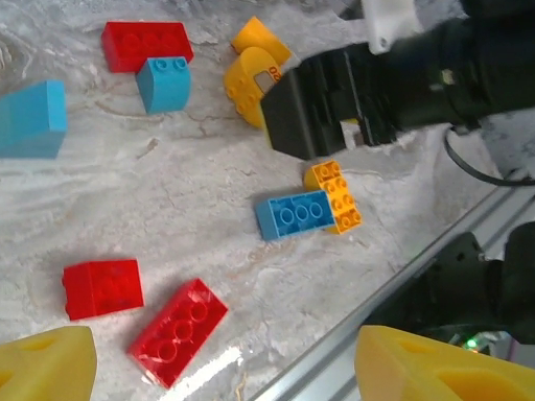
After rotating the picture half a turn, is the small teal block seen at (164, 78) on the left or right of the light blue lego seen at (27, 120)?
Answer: Left.
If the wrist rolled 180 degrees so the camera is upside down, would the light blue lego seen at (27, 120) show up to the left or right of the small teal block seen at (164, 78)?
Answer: Right.
